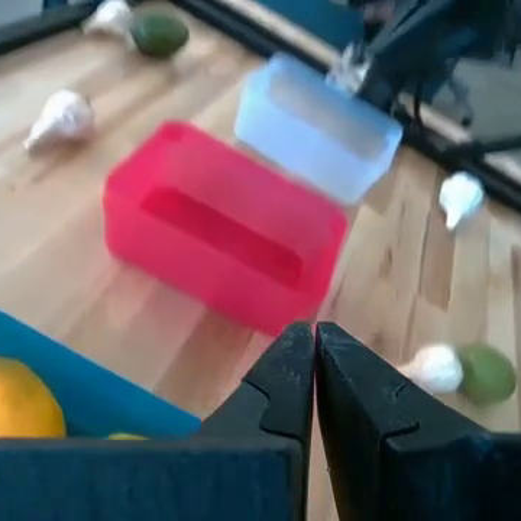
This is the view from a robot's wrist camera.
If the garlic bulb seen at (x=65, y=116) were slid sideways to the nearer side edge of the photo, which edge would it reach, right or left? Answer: Left
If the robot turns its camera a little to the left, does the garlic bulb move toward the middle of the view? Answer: Yes
